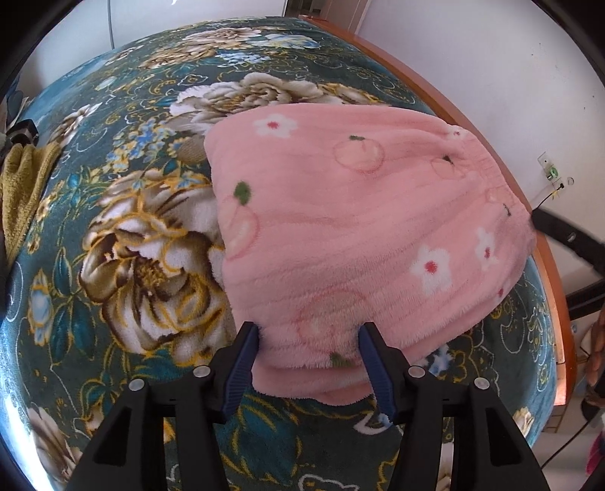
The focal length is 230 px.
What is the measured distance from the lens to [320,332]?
0.365ft

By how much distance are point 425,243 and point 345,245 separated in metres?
0.054

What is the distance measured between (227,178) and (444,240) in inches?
5.63

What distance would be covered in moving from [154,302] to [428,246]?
201 mm

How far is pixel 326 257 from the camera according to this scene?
0.113 metres

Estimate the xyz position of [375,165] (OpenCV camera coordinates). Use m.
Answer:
(0.050, -0.072, 0.153)

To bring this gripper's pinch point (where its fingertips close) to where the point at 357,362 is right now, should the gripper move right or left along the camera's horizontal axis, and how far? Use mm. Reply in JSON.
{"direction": "right", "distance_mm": 27}

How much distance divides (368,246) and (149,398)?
0.120 metres

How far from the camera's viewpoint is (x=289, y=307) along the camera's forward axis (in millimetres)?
111

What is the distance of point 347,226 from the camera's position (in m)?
0.124

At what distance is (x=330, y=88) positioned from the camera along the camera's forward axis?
0.310m

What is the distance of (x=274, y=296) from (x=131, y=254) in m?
0.150

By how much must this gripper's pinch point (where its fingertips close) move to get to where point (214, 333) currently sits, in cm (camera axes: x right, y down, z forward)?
(-6.7, 1.6, 2.5)

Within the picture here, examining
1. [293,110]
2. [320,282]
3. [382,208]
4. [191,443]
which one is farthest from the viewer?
[293,110]

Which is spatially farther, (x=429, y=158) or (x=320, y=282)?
(x=429, y=158)

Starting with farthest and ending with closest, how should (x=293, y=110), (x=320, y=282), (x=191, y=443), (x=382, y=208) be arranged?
(x=293, y=110)
(x=382, y=208)
(x=320, y=282)
(x=191, y=443)

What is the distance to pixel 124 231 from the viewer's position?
0.168 m

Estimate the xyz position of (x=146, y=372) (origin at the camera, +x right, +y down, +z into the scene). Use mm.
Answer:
(-123, 83, 133)

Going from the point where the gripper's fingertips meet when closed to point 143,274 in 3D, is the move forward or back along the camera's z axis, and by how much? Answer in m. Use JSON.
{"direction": "forward", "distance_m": 0.029}

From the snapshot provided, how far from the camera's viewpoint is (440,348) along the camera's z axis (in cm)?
17.6

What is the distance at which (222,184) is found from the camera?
131 millimetres

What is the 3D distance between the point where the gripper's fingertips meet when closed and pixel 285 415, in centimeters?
7.6

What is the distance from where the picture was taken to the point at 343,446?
0.136m

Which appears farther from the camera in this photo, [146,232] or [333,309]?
[146,232]

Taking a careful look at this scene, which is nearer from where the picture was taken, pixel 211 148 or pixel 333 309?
pixel 333 309

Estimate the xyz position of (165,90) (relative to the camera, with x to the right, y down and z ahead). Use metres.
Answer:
(-0.243, -0.301, 0.257)

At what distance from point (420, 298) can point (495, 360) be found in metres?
0.183
